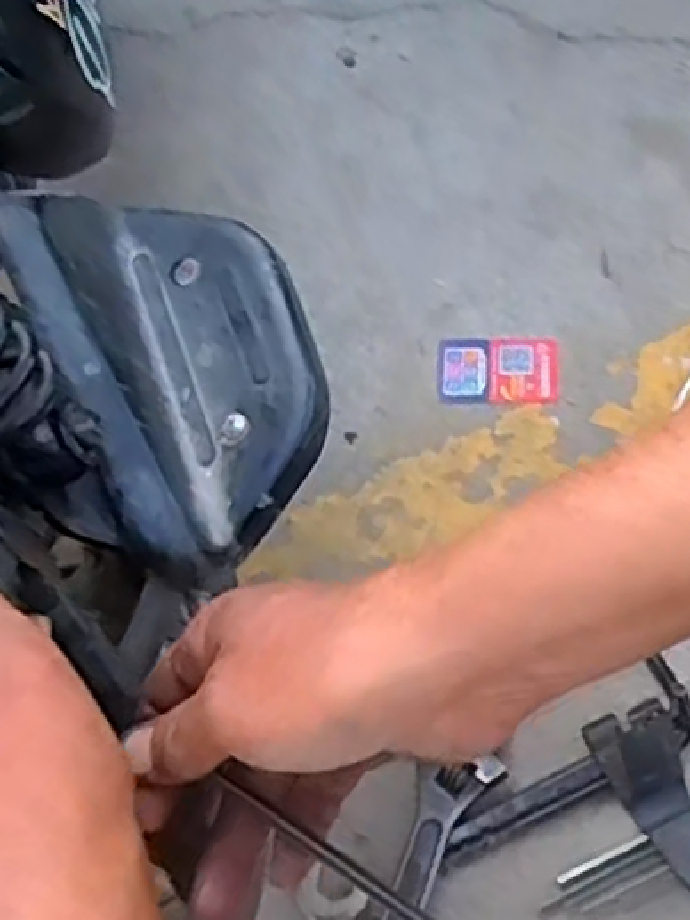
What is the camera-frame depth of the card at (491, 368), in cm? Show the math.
Opposite edges: (437, 372), (559, 372)
Physical span parallel to the image plane ≈ 8.7 cm
Span in the image = 559 − 437 = 122 px
Focal length ≈ 1030 px
Depth = focal length × physical span ÷ span in the image = 1030 × 8.7 ÷ 122 = 73.5 cm
